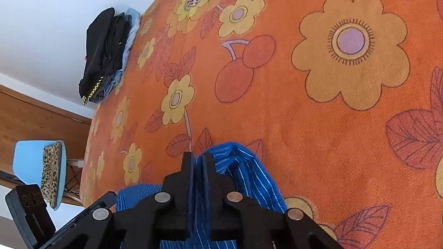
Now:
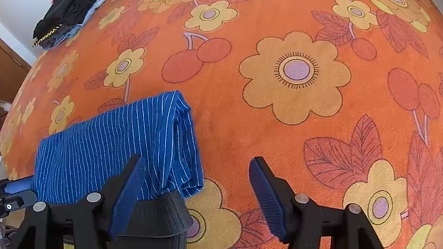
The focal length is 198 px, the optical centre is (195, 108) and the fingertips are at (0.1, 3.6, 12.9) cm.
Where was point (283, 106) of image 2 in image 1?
[352, 90]
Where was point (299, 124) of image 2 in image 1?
[375, 106]
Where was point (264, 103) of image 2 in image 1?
[332, 94]
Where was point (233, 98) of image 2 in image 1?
[298, 99]
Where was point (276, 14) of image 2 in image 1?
out of view
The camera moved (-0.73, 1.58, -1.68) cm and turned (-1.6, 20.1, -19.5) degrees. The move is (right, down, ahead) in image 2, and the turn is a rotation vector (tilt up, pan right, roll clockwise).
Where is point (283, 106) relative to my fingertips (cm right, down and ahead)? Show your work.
Match in image 1: (352, 90)
Lens distortion: too large to triangulate
Depth ≈ 15.0 cm
Right of the camera ≈ 7.2 cm
Down from the camera ≈ -0.1 cm
Offset = (right, down, depth) - fingertips = (7.2, -0.1, 15.0) - (0.1, 3.6, 12.9) = (7.1, -3.7, 2.1) cm
Between the fingers? no
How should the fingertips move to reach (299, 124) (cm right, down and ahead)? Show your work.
Match in image 1: (375, 106)
Lens distortion: too large to triangulate
Depth ≈ 13.8 cm
Right of the camera ≈ 8.1 cm
Down from the camera ≈ 1.3 cm
Offset = (right, down, depth) - fingertips = (8.1, 1.3, 13.8) - (0.1, 3.6, 12.9) = (8.0, -2.3, 0.9) cm
Between the fingers? no
